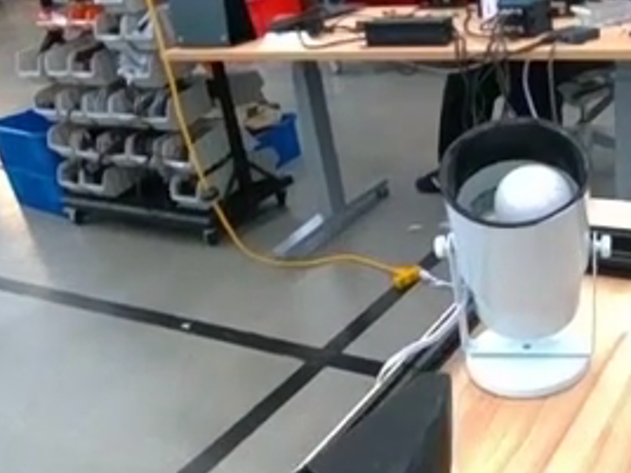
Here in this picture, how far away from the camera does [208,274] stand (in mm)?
2903

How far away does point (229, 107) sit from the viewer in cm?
309.8

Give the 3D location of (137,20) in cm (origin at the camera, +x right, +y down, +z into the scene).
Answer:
(-58.0, -73.3, 282.5)

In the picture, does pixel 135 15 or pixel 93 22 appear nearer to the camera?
pixel 135 15

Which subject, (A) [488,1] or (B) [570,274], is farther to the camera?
(A) [488,1]

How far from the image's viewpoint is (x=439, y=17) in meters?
2.252

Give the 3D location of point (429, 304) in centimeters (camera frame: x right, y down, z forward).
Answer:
(36.2, 21.5, 238.5)

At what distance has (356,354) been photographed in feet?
7.267

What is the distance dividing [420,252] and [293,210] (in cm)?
75.2

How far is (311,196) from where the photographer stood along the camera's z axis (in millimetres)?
3377

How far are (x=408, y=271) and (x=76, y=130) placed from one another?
161.6cm

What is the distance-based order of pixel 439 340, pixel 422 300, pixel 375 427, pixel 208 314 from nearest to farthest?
pixel 375 427 → pixel 439 340 → pixel 422 300 → pixel 208 314

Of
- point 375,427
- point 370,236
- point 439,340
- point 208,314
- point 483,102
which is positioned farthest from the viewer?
point 370,236

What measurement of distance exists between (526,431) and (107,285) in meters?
2.585

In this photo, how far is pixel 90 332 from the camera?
2661 millimetres

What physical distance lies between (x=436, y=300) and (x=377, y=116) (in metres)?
2.165

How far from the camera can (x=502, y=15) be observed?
215.4 cm

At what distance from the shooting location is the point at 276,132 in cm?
353.0

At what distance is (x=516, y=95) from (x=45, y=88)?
6.969ft

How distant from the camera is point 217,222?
124.04 inches

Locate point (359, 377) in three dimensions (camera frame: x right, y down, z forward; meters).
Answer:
(0.124, 0.390, 2.112)

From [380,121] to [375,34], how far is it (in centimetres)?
197.8
